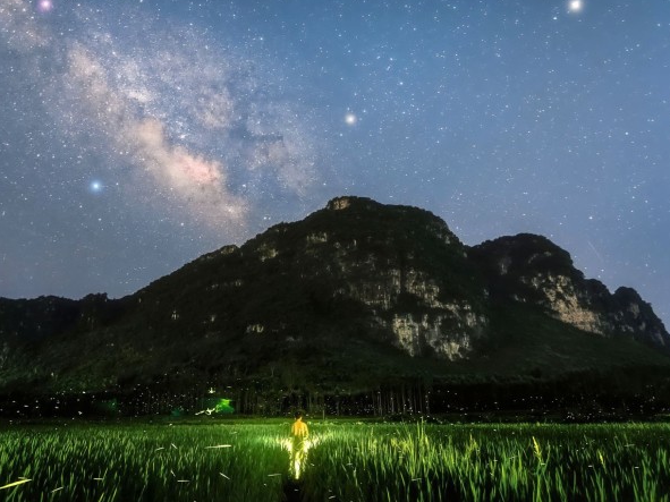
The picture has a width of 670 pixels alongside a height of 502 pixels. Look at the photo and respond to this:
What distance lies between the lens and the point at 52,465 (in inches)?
292

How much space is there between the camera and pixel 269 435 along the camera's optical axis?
23418 millimetres

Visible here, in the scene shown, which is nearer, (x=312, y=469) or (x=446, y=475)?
(x=446, y=475)

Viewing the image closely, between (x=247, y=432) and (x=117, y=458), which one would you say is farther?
(x=247, y=432)

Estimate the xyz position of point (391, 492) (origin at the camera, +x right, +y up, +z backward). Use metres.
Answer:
(0.62, -2.63, -5.01)

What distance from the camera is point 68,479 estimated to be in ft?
19.7

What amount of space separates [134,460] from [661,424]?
1158 inches

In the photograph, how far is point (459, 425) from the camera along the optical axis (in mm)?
33777

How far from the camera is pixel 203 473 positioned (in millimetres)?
8335

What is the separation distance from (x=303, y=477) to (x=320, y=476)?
10.6ft

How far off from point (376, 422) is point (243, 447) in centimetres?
3680

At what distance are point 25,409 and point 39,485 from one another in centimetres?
8398

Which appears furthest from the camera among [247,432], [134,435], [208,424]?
[208,424]

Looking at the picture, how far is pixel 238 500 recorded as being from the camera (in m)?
7.13

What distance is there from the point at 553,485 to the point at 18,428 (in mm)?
39866

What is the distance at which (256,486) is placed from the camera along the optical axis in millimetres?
8609

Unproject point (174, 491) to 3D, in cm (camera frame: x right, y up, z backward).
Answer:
(-216, -322, -621)

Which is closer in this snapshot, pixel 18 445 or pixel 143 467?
pixel 143 467

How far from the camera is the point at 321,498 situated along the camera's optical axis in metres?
8.10

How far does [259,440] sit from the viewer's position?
19.4 meters

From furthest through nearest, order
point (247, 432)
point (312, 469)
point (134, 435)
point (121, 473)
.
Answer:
1. point (247, 432)
2. point (134, 435)
3. point (312, 469)
4. point (121, 473)

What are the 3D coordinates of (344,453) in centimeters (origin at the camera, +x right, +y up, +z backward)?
(19, -429, -971)

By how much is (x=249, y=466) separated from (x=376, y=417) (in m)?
54.0
